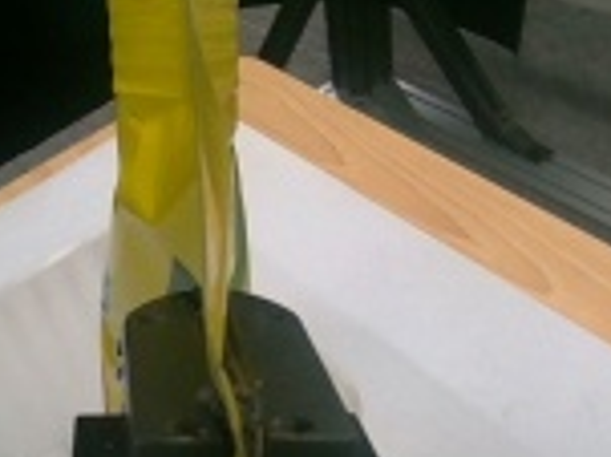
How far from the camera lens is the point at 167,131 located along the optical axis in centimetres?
10.8

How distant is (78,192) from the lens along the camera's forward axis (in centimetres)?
50.8

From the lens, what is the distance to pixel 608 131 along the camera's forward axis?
1518 mm

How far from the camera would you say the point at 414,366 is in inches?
15.27

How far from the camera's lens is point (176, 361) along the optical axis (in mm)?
91

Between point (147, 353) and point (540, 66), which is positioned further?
point (540, 66)

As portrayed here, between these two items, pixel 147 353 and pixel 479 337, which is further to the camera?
pixel 479 337

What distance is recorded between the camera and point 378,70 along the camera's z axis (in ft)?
5.377

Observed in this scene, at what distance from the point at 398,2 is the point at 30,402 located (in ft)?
4.174

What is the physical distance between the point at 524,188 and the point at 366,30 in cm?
38.4

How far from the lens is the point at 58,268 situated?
32.7cm

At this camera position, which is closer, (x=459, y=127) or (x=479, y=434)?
(x=479, y=434)

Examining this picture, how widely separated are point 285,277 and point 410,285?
59mm

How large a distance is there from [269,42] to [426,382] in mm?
1221

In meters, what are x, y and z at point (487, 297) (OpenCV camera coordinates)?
(0.078, 0.031, 0.412)

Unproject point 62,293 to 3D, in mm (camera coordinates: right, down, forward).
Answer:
(-94, 25, 332)

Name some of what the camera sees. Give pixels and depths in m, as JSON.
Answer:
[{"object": "yellow pouch", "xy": [180, 175], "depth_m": 0.111}]

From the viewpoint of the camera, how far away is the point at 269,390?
0.085 meters
